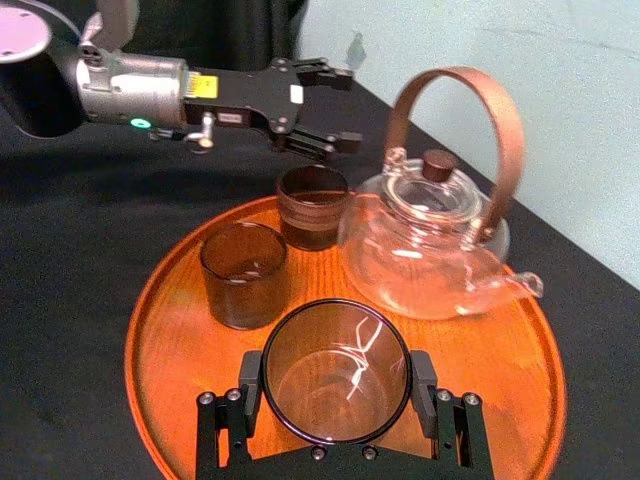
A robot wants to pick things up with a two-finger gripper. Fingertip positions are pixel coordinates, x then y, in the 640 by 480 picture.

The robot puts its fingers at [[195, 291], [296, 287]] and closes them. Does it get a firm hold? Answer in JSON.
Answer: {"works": true}

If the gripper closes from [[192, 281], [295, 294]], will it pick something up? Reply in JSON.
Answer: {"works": true}

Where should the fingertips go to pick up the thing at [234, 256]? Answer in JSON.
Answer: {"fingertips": [[190, 283], [301, 270]]}

